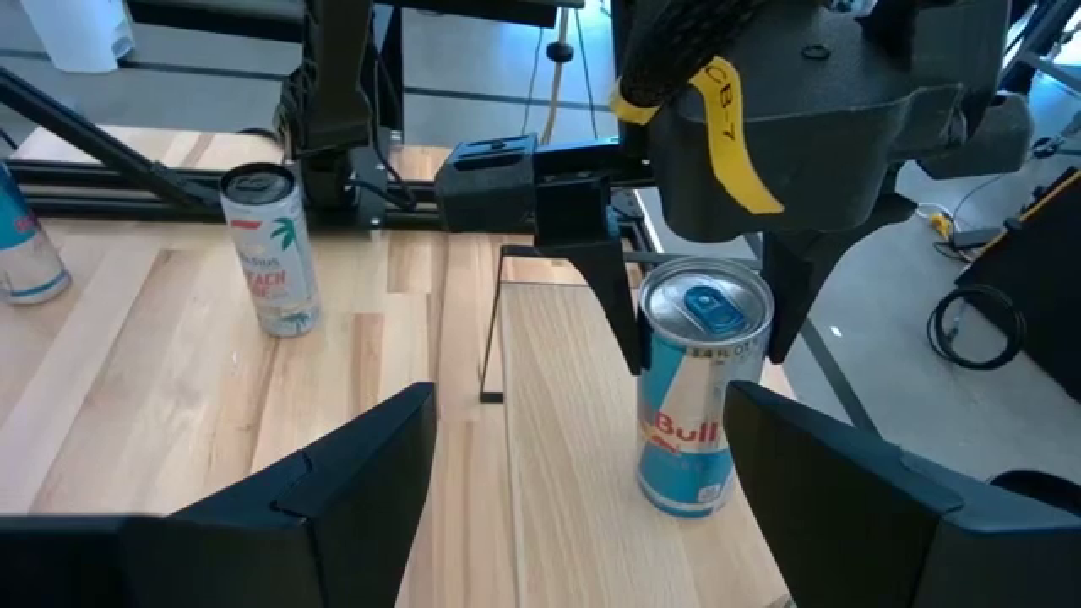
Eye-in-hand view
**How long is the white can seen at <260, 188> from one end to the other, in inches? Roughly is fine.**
6in

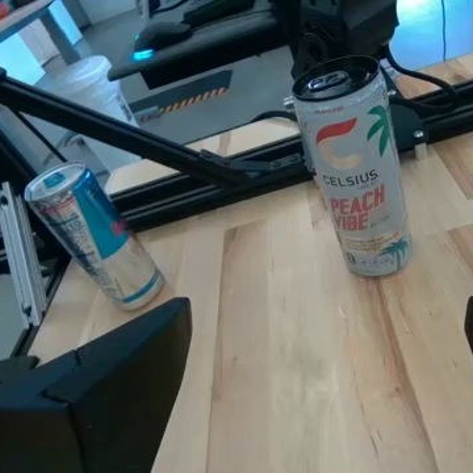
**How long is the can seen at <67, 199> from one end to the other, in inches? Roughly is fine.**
5in

